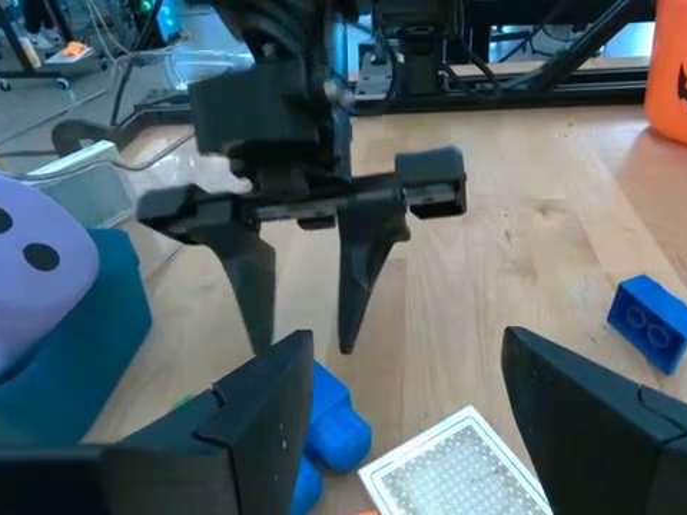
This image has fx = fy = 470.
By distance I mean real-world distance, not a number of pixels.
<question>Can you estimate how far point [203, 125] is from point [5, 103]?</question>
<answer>419.8 centimeters</answer>
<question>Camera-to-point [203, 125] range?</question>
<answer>20.7 centimeters</answer>
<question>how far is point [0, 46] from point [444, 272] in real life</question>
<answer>493.0 centimeters</answer>
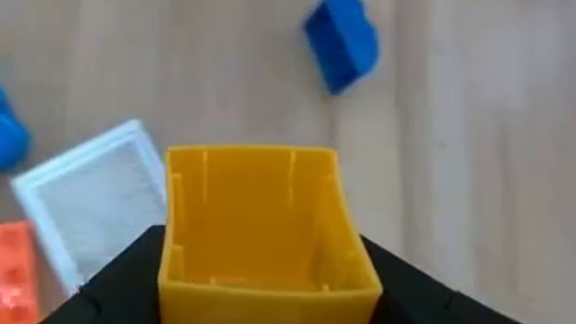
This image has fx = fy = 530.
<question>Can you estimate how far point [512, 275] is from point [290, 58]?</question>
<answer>17.6 centimeters</answer>
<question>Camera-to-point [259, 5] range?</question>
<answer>30.8 centimeters</answer>
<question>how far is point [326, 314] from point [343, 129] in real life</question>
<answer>23.6 centimeters</answer>
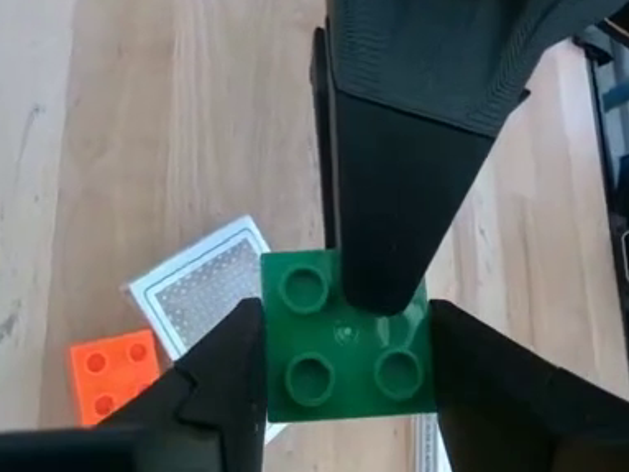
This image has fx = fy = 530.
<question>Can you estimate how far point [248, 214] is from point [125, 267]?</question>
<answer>6.7 centimeters</answer>
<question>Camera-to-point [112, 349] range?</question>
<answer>20.4 centimeters</answer>
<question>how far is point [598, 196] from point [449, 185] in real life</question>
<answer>41.7 centimeters</answer>
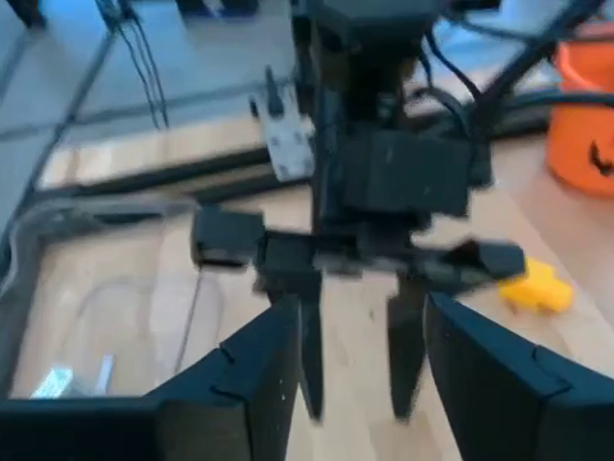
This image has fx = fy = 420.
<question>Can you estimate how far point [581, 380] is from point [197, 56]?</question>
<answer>277.5 centimeters</answer>
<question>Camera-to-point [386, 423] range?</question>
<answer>32.3 centimeters</answer>
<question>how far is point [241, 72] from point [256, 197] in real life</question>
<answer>206.2 centimeters</answer>
